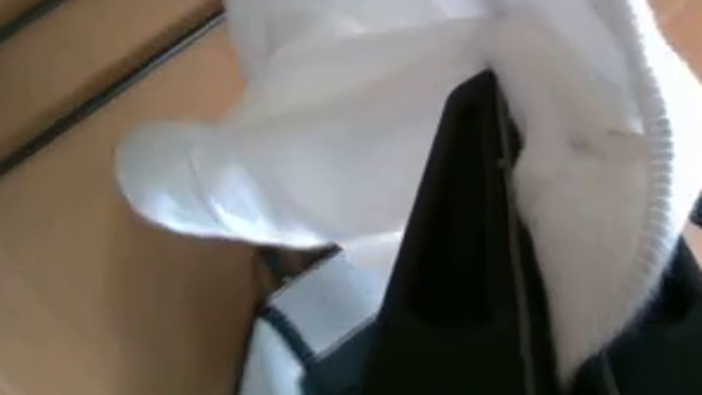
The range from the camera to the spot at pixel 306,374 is 1.02 meters.
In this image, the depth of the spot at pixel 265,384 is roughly 1.02 meters.
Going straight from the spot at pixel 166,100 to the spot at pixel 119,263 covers 0.26 meters.
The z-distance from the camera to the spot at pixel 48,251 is 1.24 meters.
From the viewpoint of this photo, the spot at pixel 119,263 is 1.24 meters away.
